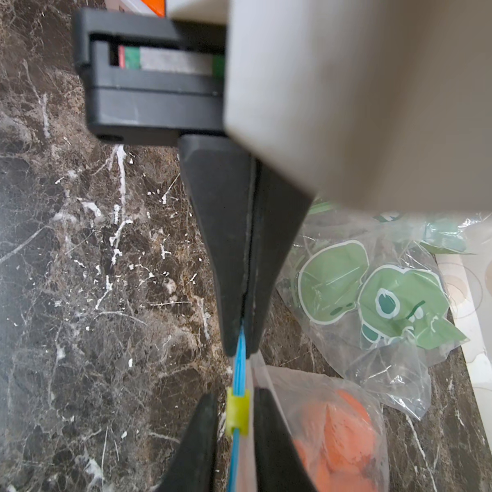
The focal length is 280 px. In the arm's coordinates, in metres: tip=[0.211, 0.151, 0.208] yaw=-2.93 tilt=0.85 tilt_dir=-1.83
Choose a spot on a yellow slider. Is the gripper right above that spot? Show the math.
Yellow slider: pixel (238, 411)
Spot straight below the gripper: (237, 401)
Gap right in the image ≈ -0.002 m
Gap up in the image ≈ -0.002 m
Image right, in the arm's axes = (cos(yaw), sin(yaw)) = (cos(-2.93), sin(-2.93)) = (-0.978, -0.210)
Image up, in the arm's axes = (-sin(yaw), cos(yaw)) = (0.210, -0.978)
Move = gap right * image right + gap up * image up = -0.002 * (-0.978, -0.210) + (-0.002) * (0.210, -0.978) = (0.002, 0.002) m
New position = tip + move = (0.211, 0.151) + (0.002, 0.002) = (0.213, 0.153) m
Length of the move = sqrt(0.002^2 + 0.002^2) = 0.003 m
Lined up (within 0.02 m)? 0.003 < 0.02, so yes
